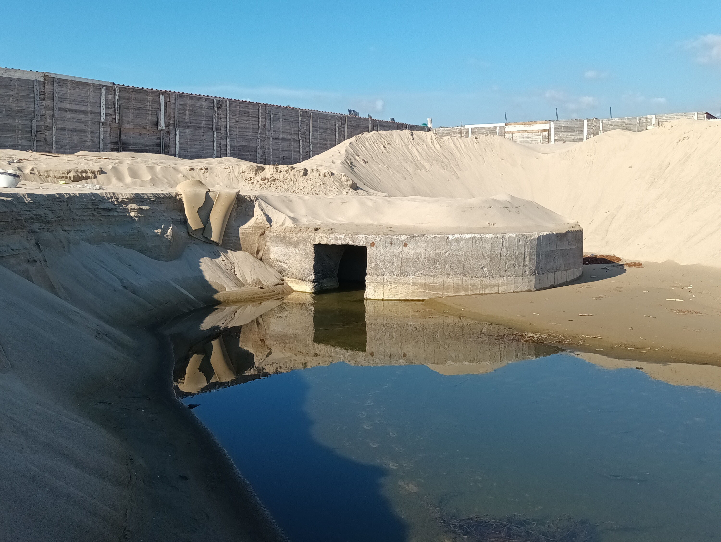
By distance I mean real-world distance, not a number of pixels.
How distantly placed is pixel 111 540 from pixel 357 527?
1546mm

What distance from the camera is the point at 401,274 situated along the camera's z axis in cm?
1159

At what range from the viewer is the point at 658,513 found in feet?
13.4

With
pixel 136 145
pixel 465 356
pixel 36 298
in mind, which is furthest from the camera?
pixel 136 145

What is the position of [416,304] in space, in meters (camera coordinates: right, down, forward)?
(1.05, 0.64, 11.22)

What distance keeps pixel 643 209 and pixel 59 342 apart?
1547 cm

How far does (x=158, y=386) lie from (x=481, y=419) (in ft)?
11.0

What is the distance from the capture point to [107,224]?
10531mm

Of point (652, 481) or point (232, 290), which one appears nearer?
point (652, 481)

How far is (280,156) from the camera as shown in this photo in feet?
64.8

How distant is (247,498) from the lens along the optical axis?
4.23m

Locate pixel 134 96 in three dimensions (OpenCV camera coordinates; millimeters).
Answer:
(-6077, -4688, 16094)

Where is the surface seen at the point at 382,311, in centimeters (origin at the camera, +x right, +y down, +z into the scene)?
(40, 74, 1085)

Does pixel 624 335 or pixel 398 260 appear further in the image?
pixel 398 260

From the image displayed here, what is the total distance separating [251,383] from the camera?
6.99 meters

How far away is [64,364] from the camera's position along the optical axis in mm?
5602

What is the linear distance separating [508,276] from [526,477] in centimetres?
717

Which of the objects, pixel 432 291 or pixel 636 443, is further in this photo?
pixel 432 291

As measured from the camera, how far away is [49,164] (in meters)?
12.9

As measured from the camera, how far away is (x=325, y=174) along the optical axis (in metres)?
17.1

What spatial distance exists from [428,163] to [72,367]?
18105 millimetres

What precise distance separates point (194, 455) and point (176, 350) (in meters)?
3.54

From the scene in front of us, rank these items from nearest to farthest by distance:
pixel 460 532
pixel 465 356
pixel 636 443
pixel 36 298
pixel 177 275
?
pixel 460 532 → pixel 636 443 → pixel 36 298 → pixel 465 356 → pixel 177 275
